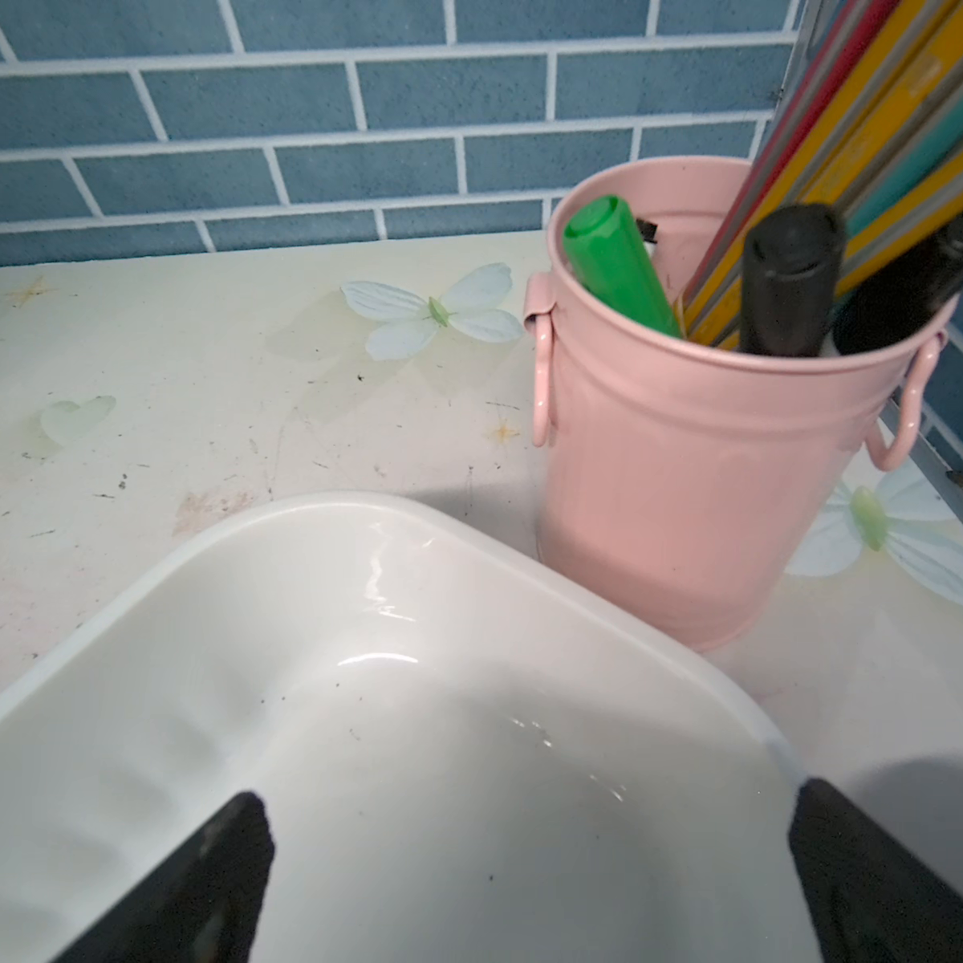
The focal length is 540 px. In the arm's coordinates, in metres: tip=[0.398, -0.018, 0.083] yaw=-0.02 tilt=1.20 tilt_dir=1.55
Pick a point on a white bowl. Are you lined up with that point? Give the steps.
White bowl: pixel (324, 517)
Spot straight below the gripper: (522, 882)
Gap right in the image: about -0.057 m
Gap up in the image: about 0.075 m
Image right, in the arm's axes = (cos(yaw), sin(yaw)) = (cos(-0.02), sin(-0.02)) = (1.000, -0.020)
Image up, in the arm's axes = (-sin(yaw), cos(yaw)) = (0.020, 1.000)
Move = gap right * image right + gap up * image up = -0.057 * (1.000, -0.020) + 0.075 * (0.020, 1.000) = (-0.056, 0.076) m
New position = tip + move = (0.398, -0.018) + (-0.056, 0.076) = (0.342, 0.058) m
Length of the move = sqrt((-0.056)^2 + 0.076^2) = 0.094 m
Lined up (within 0.02 m)? 0.094 >= 0.02, so no
